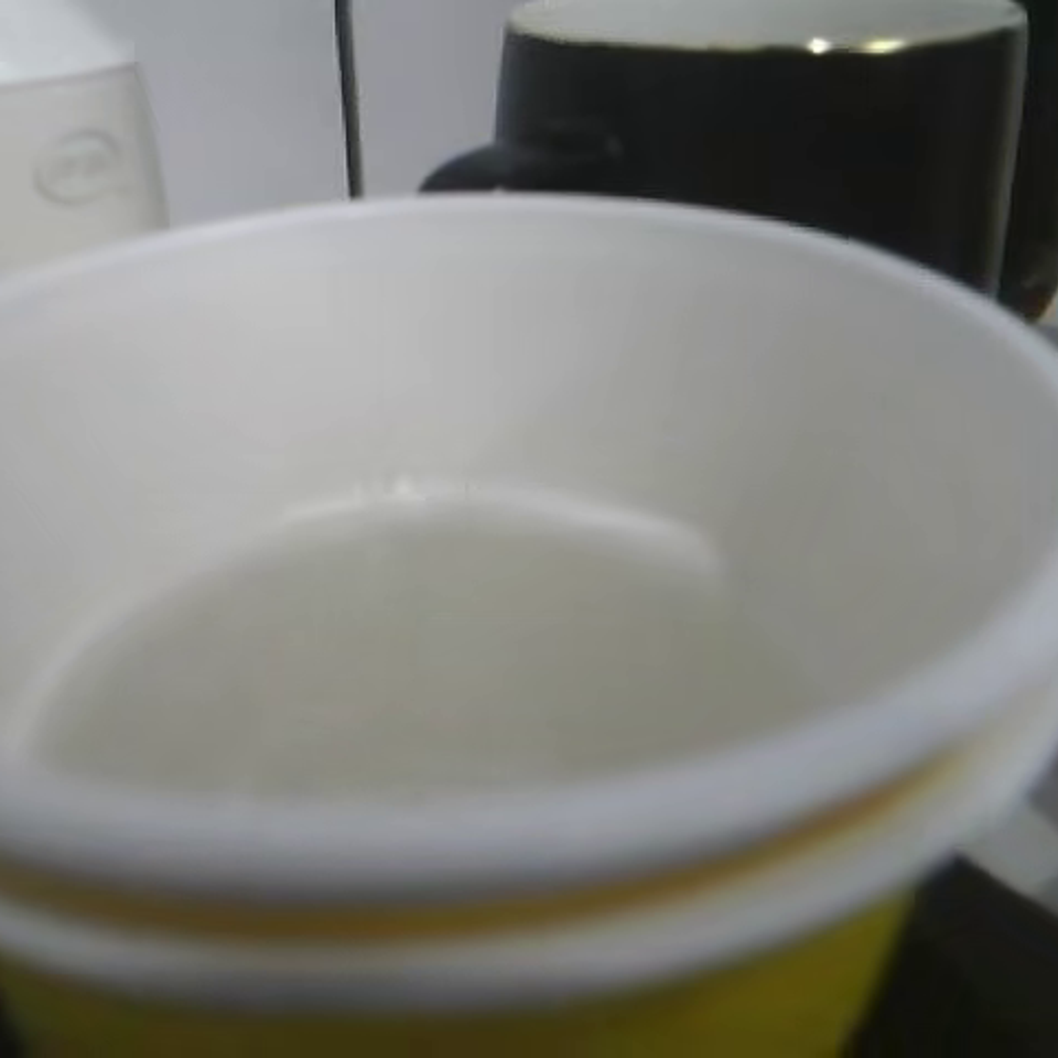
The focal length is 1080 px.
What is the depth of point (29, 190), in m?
0.11
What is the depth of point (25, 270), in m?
0.11
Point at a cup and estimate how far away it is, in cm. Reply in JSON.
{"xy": [858, 120], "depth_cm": 14.8}
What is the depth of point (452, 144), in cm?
32.5
